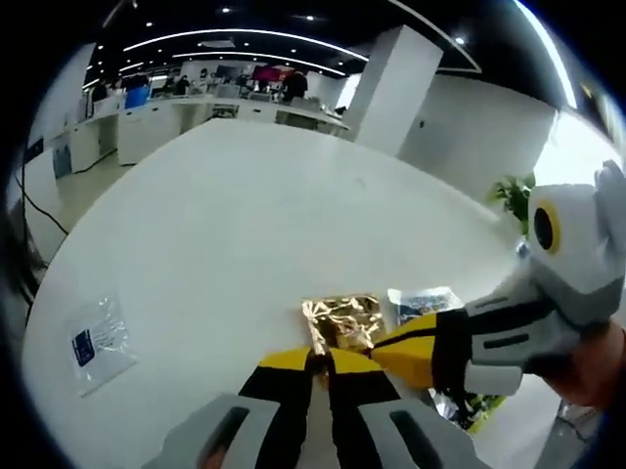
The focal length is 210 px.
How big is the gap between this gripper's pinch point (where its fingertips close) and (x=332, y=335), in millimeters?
14

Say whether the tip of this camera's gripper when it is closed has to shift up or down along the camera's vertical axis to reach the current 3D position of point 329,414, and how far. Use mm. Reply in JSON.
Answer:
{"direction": "down", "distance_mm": 44}

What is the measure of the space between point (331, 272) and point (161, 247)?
0.513 feet

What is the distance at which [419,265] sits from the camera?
24.0 centimetres

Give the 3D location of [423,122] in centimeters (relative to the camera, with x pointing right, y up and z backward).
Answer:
(162.8, 210.4, -253.6)

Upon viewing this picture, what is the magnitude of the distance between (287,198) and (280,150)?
0.763 ft

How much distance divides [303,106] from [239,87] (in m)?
1.537

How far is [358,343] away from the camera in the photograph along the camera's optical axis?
13.3 centimetres

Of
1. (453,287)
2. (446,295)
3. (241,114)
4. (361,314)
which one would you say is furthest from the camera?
(241,114)

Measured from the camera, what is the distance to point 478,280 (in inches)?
10.58

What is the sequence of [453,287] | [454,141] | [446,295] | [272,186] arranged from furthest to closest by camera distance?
[454,141]
[272,186]
[453,287]
[446,295]

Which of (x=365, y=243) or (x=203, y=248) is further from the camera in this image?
(x=365, y=243)

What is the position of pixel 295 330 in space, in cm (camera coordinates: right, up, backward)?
(-1.7, -5.2, -13.2)

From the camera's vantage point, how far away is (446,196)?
0.691 m

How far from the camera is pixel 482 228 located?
1.921ft

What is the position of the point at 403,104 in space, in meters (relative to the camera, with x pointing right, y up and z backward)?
(1.020, 1.865, -1.929)

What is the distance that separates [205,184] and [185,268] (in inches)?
5.91

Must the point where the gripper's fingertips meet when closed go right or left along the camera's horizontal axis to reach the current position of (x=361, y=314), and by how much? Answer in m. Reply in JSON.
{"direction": "right", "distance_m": 0.033}

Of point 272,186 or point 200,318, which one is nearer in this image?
point 200,318

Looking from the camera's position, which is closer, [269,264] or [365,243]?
[269,264]

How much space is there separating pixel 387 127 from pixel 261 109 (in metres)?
1.542

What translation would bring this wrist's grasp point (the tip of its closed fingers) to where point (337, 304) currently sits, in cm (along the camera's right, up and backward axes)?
(1.5, 1.2, -2.7)

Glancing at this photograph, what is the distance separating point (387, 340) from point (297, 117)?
3.082 m

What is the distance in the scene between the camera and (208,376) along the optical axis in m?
0.090

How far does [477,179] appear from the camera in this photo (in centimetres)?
181.6

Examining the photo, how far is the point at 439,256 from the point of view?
0.277 m

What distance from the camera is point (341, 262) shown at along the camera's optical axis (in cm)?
19.9
